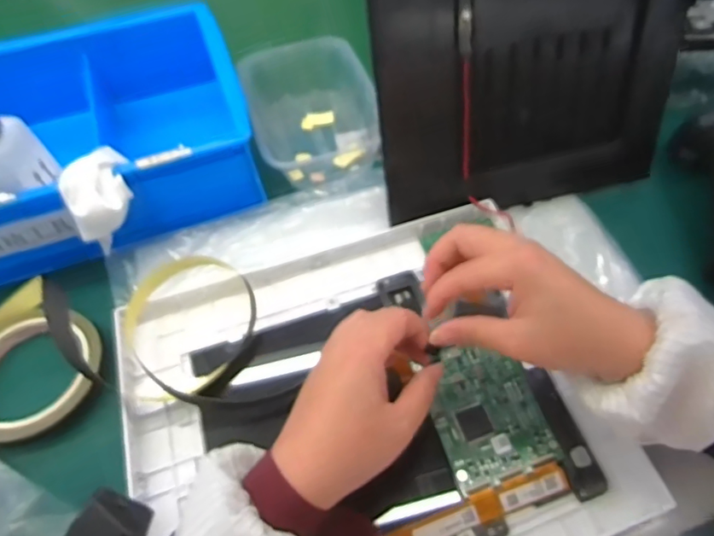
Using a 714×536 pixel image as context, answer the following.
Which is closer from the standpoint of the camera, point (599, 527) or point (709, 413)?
point (709, 413)

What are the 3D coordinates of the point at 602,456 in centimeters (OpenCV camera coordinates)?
(15.7, 12.0, 31.8)

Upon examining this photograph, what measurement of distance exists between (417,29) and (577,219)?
0.688ft

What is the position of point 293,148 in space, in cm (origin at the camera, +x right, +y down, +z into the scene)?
(-6.0, -11.4, 50.0)

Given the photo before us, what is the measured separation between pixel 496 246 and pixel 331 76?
1.052 ft

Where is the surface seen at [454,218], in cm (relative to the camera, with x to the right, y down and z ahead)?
(8.1, -4.1, 42.4)

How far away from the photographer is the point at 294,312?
1.292 ft

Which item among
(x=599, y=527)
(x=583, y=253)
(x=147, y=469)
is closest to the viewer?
(x=599, y=527)

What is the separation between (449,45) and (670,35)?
0.178 metres

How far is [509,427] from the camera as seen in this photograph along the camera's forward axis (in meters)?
0.330

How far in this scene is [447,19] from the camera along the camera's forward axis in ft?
1.106

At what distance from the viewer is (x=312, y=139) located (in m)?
0.509

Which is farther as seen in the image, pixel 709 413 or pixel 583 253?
pixel 583 253

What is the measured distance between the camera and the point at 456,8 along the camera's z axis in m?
0.334

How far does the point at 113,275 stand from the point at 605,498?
0.386 m

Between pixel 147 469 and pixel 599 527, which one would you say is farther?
pixel 147 469

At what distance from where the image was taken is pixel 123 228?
413 mm

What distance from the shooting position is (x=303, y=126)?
1.699 feet

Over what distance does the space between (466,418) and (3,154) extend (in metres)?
0.369

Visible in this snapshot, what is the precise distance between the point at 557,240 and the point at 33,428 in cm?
40.6

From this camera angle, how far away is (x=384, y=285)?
0.401 metres

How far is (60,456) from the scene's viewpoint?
0.364 metres

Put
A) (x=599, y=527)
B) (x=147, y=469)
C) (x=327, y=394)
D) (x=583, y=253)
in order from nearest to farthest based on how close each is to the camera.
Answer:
(x=327, y=394) → (x=599, y=527) → (x=147, y=469) → (x=583, y=253)
